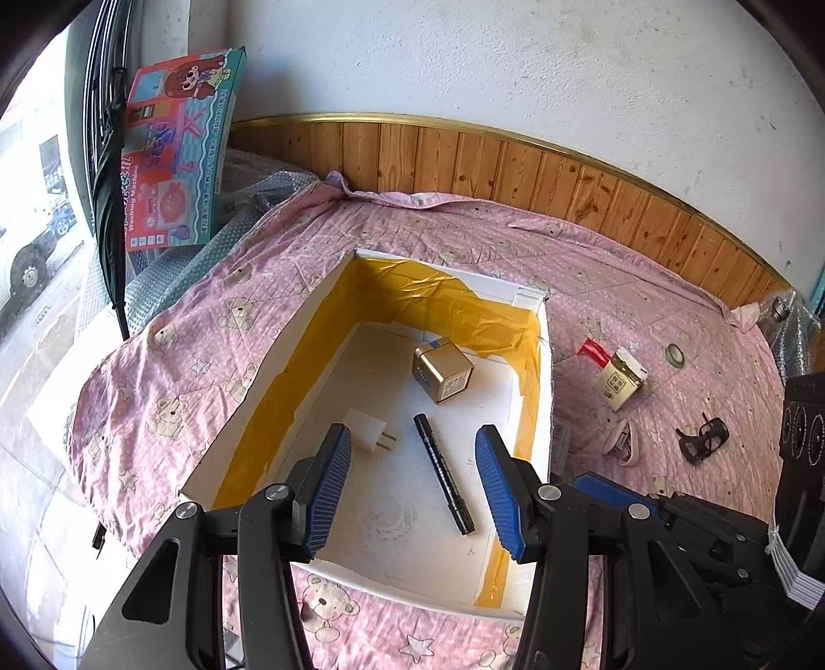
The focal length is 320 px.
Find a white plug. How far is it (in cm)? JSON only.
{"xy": [367, 431], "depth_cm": 30.6}
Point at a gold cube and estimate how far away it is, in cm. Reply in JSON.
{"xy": [442, 368], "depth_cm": 33.3}
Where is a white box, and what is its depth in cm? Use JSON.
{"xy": [396, 542], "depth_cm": 24.8}
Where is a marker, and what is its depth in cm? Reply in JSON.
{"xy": [457, 503], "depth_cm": 27.3}
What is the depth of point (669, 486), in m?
0.281
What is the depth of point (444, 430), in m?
0.332
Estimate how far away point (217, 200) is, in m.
0.544
